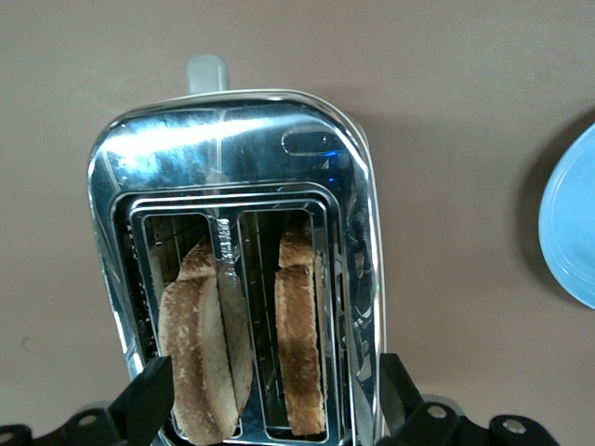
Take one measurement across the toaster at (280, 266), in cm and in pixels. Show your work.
Actual size ≈ 15.3 cm
Edge pixels: (102, 271), (381, 264)
Apparent size = √((381 - 102)² + (271 - 264)²) = 279 px
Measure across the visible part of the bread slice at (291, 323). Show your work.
Actual size ≈ 1.8 cm
Edge pixels: (276, 325), (315, 322)
Apparent size = √((315 - 276)² + (325 - 322)²) = 39 px
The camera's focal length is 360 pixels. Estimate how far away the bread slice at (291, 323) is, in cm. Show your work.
Distance from the camera = focal length · actual size / apparent size = 360 · 1.8 / 39 = 16.6 cm
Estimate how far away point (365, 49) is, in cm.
31.4
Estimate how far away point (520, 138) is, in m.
0.314
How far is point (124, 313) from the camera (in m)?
0.205
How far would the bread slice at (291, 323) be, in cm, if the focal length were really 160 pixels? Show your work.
Distance from the camera = focal length · actual size / apparent size = 160 · 1.8 / 39 = 7.4 cm
